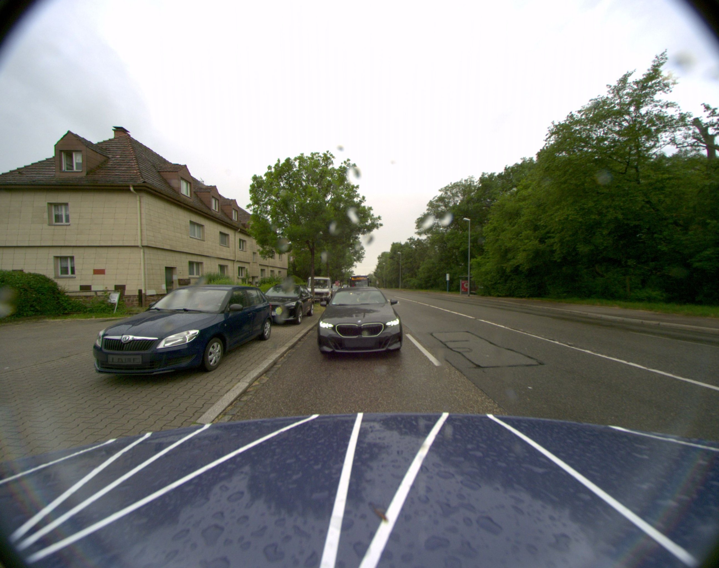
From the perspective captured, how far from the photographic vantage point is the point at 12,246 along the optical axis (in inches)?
493

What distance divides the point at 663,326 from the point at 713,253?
556cm

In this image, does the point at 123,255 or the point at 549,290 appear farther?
the point at 549,290

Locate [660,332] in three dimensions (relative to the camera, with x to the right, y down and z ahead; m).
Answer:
(10.14, 1.56, 8.57)

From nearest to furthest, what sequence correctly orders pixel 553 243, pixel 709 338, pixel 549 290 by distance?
pixel 709 338 < pixel 553 243 < pixel 549 290

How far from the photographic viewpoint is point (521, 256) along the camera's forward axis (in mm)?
21602

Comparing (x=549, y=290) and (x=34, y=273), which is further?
(x=549, y=290)

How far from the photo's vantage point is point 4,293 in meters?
9.62

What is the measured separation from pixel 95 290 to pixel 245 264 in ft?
41.4

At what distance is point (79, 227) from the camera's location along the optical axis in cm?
1258

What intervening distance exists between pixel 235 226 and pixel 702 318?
28.2 meters

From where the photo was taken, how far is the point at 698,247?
474 inches

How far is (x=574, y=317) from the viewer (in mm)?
12569

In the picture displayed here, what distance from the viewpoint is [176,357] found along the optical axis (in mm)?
3681

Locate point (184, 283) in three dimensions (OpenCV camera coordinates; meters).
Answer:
(-11.02, -0.18, 15.76)

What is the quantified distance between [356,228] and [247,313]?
35.5 ft

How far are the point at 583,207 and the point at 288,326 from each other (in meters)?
17.0

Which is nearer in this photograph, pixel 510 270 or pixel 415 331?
pixel 415 331

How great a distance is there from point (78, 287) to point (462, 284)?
40.5m

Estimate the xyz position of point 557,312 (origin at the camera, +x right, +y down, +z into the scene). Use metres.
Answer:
(11.57, 1.54, 14.84)

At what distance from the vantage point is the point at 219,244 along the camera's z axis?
19854 millimetres

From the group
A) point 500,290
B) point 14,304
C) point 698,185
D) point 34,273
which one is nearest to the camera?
point 14,304

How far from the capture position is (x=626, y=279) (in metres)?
23.8
